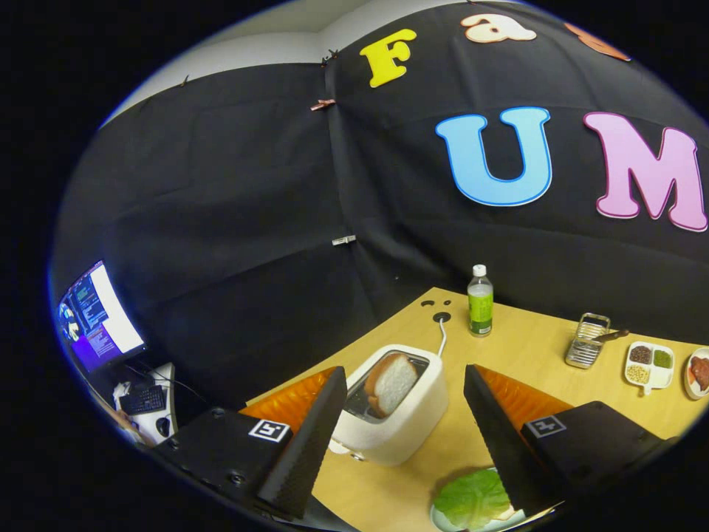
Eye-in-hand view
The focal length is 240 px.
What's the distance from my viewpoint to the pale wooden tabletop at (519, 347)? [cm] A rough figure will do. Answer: 43 cm.
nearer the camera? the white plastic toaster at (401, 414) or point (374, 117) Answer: The white plastic toaster at (401, 414).
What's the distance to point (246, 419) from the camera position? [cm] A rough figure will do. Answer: 7 cm.
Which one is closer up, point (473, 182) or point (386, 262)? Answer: Point (473, 182).
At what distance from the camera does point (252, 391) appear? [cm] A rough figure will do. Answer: 80 cm.
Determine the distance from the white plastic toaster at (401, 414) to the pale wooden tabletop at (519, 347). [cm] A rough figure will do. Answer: 38 cm.
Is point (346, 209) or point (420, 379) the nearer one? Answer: Point (420, 379).
